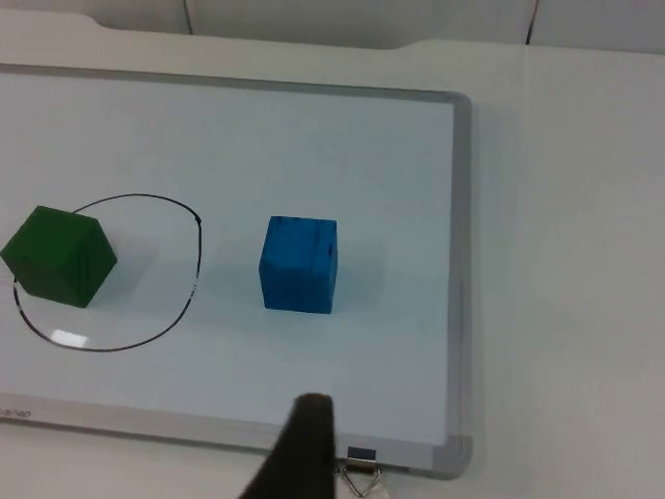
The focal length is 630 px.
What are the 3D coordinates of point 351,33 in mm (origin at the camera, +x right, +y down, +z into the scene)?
(24, -274, 746)

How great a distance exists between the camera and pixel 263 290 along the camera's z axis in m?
0.46

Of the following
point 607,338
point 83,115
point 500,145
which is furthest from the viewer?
point 83,115

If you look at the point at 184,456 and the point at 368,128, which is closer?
the point at 184,456

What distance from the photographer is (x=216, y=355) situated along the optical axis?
0.45 meters

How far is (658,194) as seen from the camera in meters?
0.55

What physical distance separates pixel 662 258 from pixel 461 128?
21.1 cm

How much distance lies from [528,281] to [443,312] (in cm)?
7.7

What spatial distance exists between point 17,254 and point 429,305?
0.978 feet

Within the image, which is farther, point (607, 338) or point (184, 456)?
point (607, 338)

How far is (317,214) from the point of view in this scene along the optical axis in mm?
537

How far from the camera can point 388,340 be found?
0.45 m

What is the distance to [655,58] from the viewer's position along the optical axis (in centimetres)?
68.1

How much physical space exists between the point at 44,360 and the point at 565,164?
0.46m

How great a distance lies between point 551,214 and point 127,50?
1.620 ft

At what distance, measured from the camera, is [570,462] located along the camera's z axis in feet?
1.31

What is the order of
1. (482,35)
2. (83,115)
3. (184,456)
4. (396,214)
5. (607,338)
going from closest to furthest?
(184,456) < (607,338) < (396,214) < (83,115) < (482,35)

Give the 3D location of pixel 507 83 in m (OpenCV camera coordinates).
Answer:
(0.182, -0.190, 0.660)

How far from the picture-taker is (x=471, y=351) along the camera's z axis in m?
0.45

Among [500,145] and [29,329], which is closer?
[29,329]

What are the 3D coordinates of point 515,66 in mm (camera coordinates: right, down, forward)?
(196, -215, 679)

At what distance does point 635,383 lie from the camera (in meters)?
0.43

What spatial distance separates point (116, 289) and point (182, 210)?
0.305 feet
